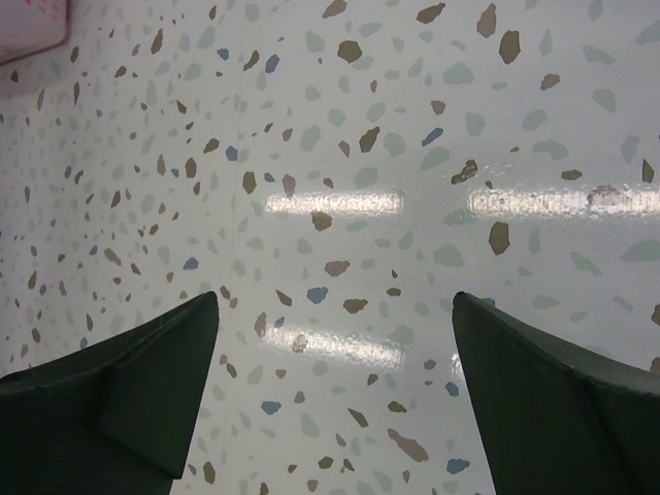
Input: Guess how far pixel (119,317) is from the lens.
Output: 41.6 cm
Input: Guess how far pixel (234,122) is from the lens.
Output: 34.9 cm
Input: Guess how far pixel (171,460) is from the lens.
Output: 10.8 cm
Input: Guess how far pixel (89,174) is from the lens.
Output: 44.2 cm
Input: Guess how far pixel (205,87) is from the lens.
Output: 36.5 cm
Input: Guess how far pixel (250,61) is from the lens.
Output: 34.2 cm
